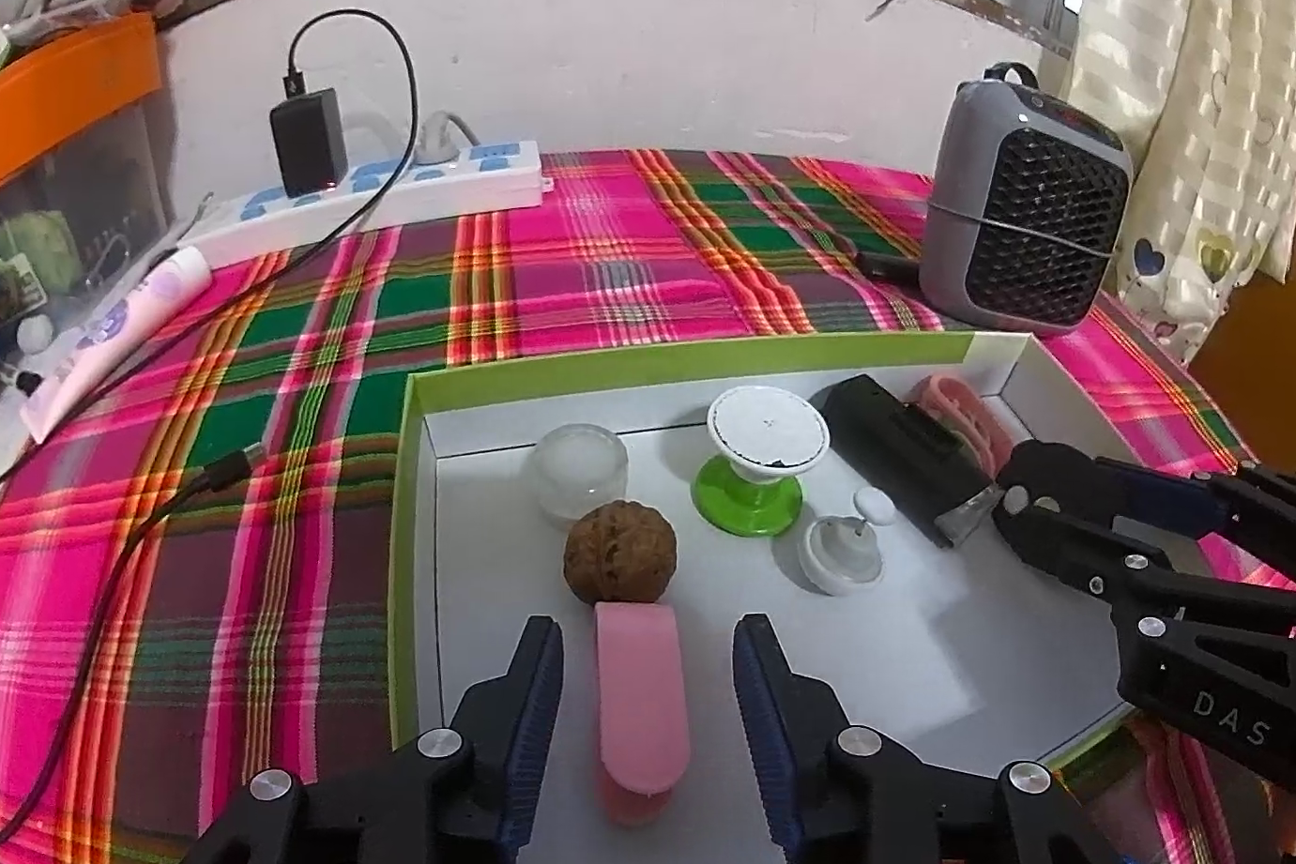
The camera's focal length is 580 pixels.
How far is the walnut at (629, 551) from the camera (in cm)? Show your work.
True size ≈ 2.7 cm
Edges: (563, 553), (676, 550)
Apparent size = sqrt((676 - 563)^2 + (553 - 550)^2) = 113 px
Depth = focal length * true size / apparent size = 580 * 2.7 / 113 = 13.9 cm
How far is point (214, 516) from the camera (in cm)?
15.9
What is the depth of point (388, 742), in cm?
12.0
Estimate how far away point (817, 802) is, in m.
0.070
